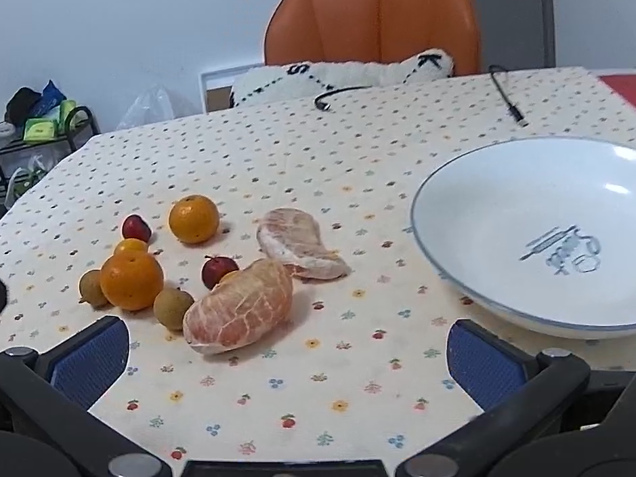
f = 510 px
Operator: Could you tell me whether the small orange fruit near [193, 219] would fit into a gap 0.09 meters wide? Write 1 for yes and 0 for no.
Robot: 1
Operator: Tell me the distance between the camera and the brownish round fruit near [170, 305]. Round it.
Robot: 0.30 meters or so.
